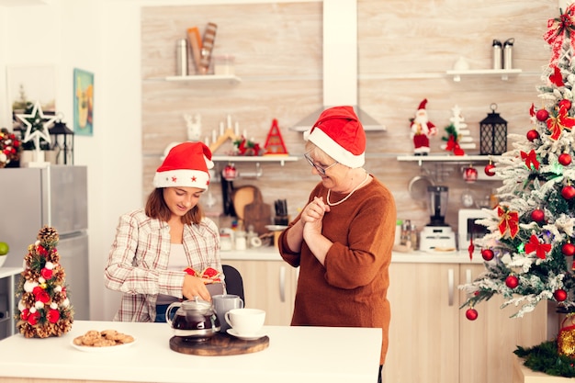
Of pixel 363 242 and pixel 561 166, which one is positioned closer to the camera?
pixel 363 242

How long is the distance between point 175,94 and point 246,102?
1.68 feet

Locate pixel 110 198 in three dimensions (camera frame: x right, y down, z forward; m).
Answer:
(-1.25, 0.05, 5.43)

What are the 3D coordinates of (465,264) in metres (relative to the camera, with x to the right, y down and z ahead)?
(1.07, 0.44, 4.63)

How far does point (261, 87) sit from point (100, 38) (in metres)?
1.19

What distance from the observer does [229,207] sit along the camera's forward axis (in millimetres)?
5324

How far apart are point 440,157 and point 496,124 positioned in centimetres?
44

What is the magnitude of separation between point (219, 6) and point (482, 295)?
8.90ft

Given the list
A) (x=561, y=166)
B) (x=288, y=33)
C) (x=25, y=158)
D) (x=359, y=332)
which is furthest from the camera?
(x=288, y=33)

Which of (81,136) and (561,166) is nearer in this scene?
(561,166)

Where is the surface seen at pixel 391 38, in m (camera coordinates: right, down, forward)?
(0.70, -1.03, 5.16)

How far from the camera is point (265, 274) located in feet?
15.8

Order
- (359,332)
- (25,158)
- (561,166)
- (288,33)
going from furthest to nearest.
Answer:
(288,33) → (25,158) → (561,166) → (359,332)

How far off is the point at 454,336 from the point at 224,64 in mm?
2313

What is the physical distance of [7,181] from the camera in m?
4.29

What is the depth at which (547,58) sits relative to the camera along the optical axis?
499 cm

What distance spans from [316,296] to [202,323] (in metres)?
0.55

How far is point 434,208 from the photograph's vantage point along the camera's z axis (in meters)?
5.01

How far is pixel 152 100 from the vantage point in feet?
17.9

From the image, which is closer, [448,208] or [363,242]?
[363,242]

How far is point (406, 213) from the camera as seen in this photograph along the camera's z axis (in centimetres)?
520

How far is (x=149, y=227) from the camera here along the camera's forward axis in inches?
119

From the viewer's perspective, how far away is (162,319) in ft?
9.61
